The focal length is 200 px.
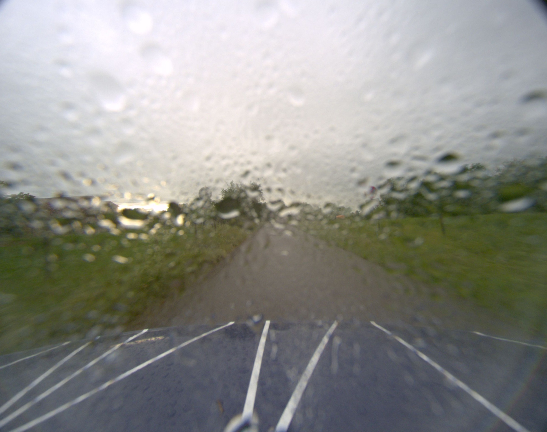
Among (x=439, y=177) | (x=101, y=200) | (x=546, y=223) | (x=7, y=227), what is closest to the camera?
(x=546, y=223)

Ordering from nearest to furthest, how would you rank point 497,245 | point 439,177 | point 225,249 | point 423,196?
point 497,245, point 225,249, point 423,196, point 439,177

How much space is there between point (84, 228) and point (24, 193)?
11127 mm

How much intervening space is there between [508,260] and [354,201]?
531cm

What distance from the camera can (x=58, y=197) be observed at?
41307 millimetres

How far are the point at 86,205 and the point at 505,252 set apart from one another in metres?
54.8

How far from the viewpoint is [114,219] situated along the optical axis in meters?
41.1

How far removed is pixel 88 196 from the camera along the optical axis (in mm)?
41364

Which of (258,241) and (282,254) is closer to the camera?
(282,254)

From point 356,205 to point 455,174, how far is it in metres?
88.5

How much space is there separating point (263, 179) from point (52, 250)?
28.7m

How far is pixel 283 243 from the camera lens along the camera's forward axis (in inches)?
495

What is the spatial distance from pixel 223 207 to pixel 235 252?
2345 centimetres

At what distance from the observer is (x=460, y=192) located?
68555 millimetres

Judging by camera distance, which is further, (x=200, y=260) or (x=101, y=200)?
(x=101, y=200)

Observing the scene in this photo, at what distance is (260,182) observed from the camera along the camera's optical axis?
1420 inches

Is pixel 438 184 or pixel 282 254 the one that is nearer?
pixel 282 254

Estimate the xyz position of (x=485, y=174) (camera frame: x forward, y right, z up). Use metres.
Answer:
(75.67, 75.80, 15.02)

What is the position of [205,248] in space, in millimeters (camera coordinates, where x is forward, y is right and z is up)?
(9539, -3250, -1545)

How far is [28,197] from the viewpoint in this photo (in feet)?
92.2

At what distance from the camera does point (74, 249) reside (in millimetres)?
11212

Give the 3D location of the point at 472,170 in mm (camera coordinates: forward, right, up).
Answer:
(70804, 66837, 15082)

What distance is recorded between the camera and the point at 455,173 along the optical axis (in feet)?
242
